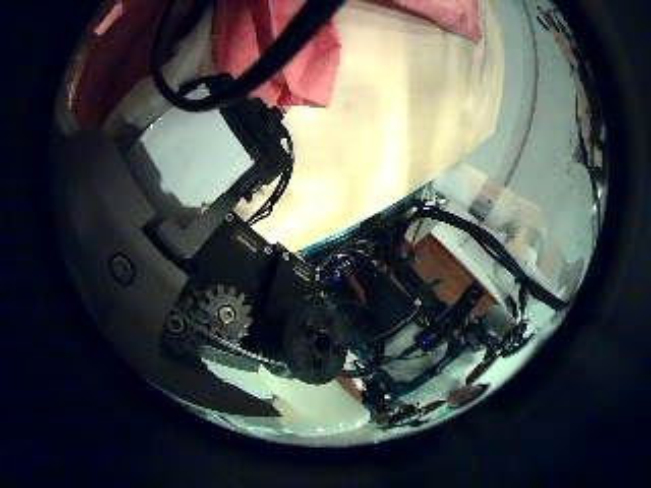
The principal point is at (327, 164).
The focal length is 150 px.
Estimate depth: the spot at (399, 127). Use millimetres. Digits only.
145
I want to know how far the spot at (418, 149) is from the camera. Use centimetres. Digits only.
17.9
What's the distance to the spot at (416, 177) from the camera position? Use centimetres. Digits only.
21.0
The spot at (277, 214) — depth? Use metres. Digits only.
0.133
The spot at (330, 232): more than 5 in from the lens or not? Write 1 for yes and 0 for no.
1
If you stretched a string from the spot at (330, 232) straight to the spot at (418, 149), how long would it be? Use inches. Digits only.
6.0
